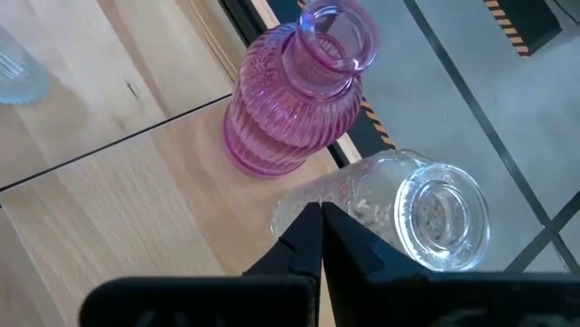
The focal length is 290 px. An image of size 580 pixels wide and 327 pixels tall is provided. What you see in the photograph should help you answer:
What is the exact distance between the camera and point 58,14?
9.21 inches

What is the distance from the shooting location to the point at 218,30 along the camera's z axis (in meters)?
0.27

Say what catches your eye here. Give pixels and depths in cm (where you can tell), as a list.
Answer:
- clear cut-glass vase (409, 213)
- pink ribbed vase (290, 100): 12.1 cm

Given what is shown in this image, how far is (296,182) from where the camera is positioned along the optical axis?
217mm

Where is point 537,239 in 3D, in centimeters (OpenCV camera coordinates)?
(123.6, 38.4, 149.5)

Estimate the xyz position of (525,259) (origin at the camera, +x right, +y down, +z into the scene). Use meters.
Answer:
(1.130, 0.470, 1.444)

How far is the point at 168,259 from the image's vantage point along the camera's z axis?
0.18 meters

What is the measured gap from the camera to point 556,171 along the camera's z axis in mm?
1638

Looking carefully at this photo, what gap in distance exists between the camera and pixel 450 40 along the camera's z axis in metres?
1.58

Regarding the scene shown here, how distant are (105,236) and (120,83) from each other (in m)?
0.13

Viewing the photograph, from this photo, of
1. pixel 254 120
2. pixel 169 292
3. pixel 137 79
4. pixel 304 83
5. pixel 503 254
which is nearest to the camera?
pixel 169 292

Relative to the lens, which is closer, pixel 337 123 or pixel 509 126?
pixel 337 123

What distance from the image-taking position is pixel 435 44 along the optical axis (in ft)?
5.03

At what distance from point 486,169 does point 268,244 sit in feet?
5.26

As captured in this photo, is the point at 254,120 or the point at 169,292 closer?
the point at 169,292

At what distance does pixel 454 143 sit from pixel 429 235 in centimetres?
154.5

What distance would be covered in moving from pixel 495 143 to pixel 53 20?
5.877ft

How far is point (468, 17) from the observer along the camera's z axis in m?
1.65
